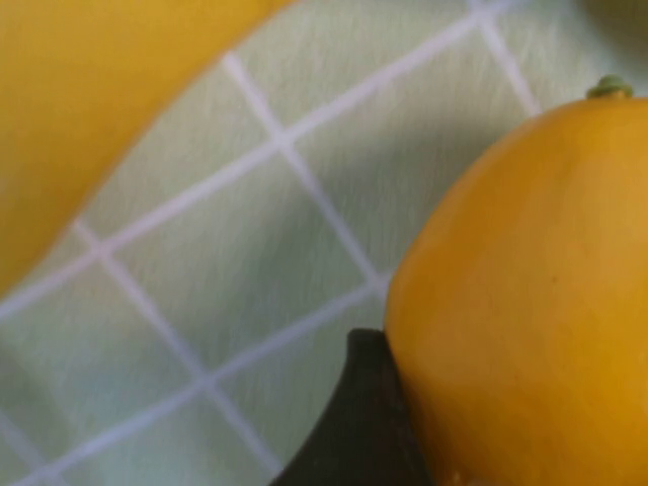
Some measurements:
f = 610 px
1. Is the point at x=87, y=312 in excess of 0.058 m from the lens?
yes
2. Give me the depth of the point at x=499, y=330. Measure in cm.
8.6 cm
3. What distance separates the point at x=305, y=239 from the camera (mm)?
134 mm
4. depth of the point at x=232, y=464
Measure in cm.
15.0 cm
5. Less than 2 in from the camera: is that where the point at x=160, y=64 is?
no
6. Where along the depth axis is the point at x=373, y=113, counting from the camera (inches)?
4.9 in
